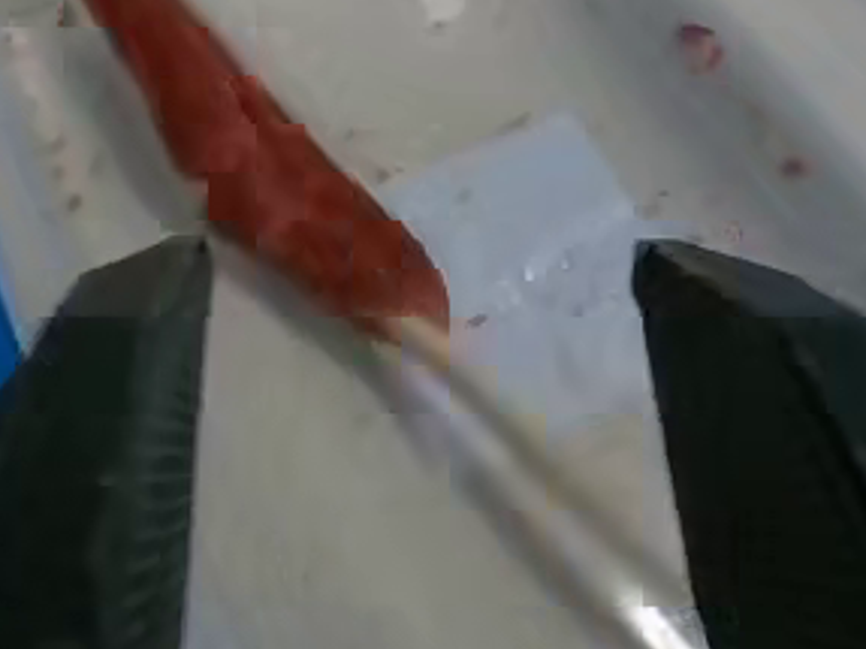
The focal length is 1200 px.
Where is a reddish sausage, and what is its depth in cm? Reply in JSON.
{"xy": [248, 140], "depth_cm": 19.6}
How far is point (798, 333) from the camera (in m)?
0.074
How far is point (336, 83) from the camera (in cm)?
21.6
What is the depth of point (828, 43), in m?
0.210
